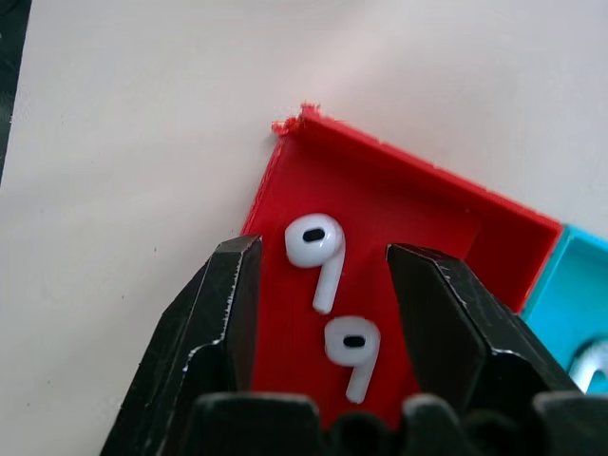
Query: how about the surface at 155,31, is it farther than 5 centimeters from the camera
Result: Yes.
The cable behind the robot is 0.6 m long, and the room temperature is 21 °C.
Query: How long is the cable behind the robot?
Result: The cable behind the robot is 0.6 m long.
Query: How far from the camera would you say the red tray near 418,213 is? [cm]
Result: 11.6 centimeters.
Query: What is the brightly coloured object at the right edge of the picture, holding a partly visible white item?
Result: A light blue tray
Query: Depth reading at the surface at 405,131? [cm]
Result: 11.6 centimeters.
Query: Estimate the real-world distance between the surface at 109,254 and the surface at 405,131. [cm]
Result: 10.0 centimeters.
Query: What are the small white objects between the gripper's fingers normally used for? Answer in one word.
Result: Listening
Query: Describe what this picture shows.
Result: A black gripper is positioned over a red tray holding two white earbuds, with part of a blue tray beside it on a white surface.
